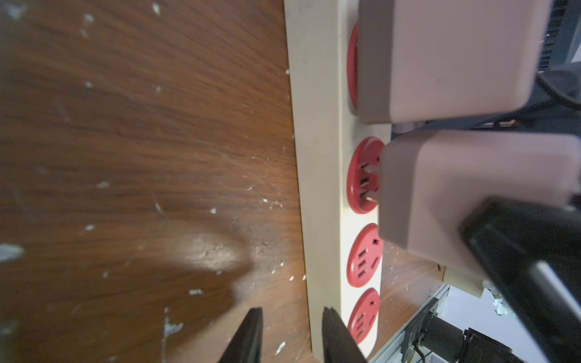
- What distance is point (414, 346) from the camera at, in cm?
- approximately 37.9 centimeters
- Measured from the camera, is point (401, 243) farther than point (464, 165)?
- yes
- distance from camera to point (499, 95), in cm?
- approximately 5.7 centimeters
- Now find how far point (386, 16) is from point (401, 243). Use cm.
- approximately 7.7 centimeters
